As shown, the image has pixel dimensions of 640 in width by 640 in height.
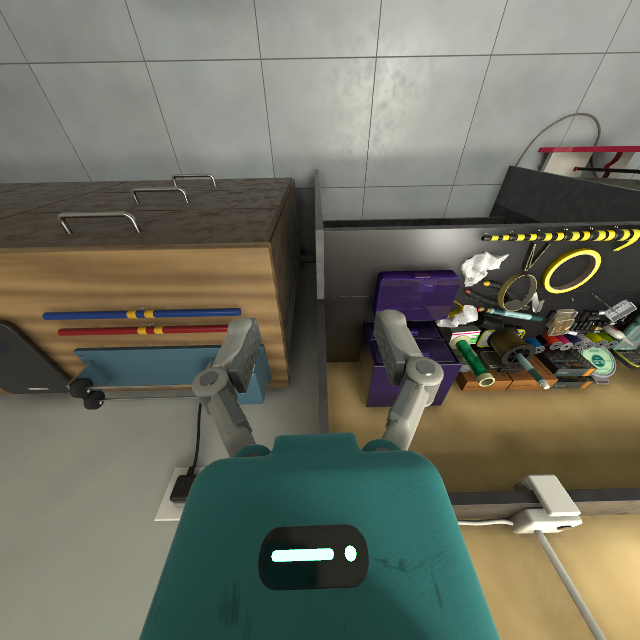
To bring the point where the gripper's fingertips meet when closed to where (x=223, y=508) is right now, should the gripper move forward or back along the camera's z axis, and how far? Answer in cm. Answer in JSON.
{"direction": "back", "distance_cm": 7.2}

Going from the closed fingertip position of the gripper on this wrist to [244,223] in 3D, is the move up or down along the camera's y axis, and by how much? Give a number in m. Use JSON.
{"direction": "up", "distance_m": 0.201}

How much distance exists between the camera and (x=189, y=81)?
830mm

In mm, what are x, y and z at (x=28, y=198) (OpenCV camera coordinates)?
(-850, -354, 701)

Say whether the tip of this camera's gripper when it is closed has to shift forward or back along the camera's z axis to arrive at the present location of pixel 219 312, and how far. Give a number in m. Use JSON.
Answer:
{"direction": "forward", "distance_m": 0.323}

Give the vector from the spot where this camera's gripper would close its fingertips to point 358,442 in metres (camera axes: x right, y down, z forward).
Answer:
(0.077, 0.234, 0.351)

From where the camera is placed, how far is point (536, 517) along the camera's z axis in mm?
329

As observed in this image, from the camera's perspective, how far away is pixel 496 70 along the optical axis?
0.83 m

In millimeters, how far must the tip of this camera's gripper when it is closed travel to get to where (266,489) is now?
77

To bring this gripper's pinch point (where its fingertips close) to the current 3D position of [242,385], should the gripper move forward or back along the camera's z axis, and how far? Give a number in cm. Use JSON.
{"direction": "back", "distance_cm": 2.1}

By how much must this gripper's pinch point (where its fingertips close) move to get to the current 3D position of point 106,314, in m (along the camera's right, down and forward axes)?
(-0.391, -0.016, 0.322)

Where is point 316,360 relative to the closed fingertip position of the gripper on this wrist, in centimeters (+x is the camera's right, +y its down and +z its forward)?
(-0.8, 11.0, 56.4)

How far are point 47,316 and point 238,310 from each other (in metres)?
0.35

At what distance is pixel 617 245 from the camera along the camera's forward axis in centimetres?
44.3

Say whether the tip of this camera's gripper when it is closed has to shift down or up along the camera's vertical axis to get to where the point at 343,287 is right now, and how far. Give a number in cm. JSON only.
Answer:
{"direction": "up", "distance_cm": 7.2}

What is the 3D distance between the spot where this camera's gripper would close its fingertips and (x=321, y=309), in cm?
36.9

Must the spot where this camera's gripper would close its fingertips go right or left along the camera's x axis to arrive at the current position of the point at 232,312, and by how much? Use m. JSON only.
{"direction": "left", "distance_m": 0.160}

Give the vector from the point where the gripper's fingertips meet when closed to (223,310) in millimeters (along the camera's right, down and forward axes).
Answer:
(-177, -23, 324)
